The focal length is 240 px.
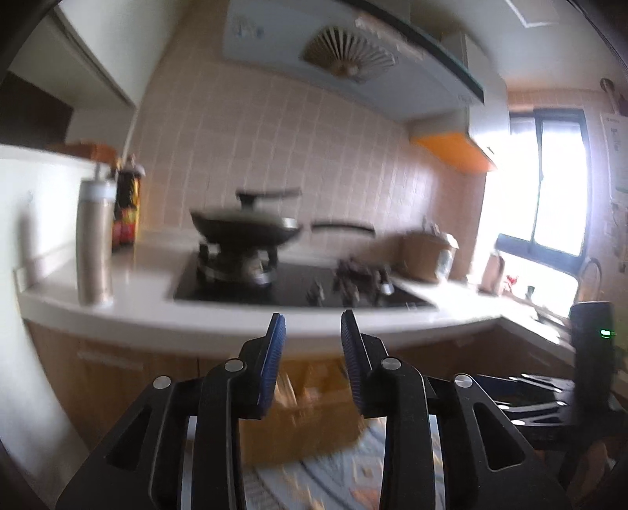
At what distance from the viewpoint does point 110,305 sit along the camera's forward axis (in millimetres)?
292

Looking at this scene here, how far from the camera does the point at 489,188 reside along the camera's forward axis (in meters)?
1.160

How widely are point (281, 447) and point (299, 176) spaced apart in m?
0.898

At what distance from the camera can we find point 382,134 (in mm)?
1011

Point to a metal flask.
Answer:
(94, 243)

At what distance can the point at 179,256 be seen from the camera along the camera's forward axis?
0.657m

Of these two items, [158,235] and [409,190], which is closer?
[158,235]

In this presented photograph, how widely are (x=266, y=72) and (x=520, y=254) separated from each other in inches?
67.84

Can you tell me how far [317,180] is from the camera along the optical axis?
0.956 meters

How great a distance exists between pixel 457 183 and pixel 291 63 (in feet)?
3.887

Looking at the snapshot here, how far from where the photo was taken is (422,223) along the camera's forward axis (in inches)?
48.30

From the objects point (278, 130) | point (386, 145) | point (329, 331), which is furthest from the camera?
point (386, 145)

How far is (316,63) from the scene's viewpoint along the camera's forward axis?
0.701 metres

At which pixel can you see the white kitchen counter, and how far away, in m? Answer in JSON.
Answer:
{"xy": [235, 325], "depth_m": 0.368}

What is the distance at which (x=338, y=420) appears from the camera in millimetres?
228

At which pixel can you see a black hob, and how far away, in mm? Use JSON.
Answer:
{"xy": [298, 286], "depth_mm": 629}

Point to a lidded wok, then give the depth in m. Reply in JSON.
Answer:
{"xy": [247, 227], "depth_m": 0.506}

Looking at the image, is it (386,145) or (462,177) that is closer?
(386,145)

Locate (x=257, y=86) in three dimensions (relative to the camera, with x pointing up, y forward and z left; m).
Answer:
(0.682, 0.754, 0.219)

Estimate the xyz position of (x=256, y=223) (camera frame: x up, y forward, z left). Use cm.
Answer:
(8.0, 50.5, 12.1)

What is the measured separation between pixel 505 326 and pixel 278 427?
96.1 centimetres

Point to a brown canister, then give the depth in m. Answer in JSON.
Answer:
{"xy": [427, 251], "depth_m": 0.996}

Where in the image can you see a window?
(550,184)
